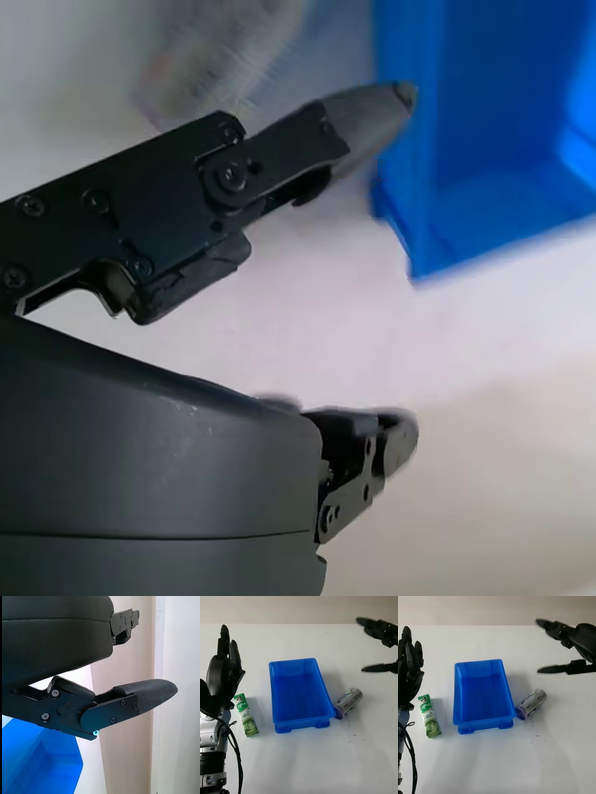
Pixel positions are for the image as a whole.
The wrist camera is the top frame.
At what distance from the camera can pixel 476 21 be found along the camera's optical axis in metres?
0.269

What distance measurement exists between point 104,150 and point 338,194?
14.7 centimetres

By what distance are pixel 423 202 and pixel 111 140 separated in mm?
171

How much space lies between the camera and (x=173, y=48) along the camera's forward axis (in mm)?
236

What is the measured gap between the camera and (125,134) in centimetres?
26.0

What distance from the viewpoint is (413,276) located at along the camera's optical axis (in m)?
0.306

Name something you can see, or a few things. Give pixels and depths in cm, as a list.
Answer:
- can [218, 50]: 24.1 cm
- tray [501, 111]: 31.4 cm

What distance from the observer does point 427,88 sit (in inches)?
8.52

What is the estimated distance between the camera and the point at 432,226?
324 millimetres

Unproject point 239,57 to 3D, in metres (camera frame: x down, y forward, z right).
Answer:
(-0.122, 0.246, -0.030)

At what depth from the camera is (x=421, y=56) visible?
20.8 cm

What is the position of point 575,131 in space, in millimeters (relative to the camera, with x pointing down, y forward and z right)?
(-109, 323, 183)

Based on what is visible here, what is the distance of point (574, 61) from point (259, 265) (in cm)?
23.8

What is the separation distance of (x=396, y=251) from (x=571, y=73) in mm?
160

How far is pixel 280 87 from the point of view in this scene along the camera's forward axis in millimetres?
264
